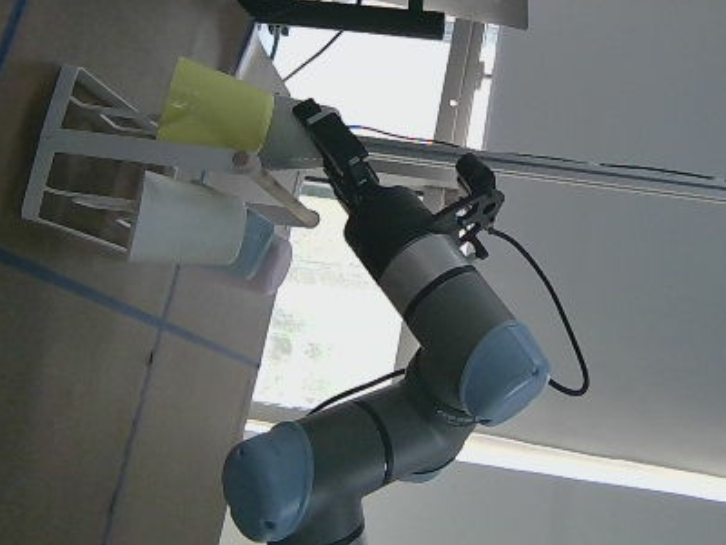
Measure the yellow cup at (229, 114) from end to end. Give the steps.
True span ≈ 8.3 cm
Edge pixels: (168, 97), (268, 125)
Apparent span = √((268 − 168)² + (125 − 97)²) = 104 px
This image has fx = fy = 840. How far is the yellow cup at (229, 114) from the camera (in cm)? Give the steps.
Depth = focal length × true span / apparent span = 840 × 8.3 / 104 = 67.0 cm
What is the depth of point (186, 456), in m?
1.067
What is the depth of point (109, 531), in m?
0.887
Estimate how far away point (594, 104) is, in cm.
278.0
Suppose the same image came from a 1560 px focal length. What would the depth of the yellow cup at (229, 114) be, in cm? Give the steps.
Depth = focal length × true span / apparent span = 1560 × 8.3 / 104 = 124.5 cm
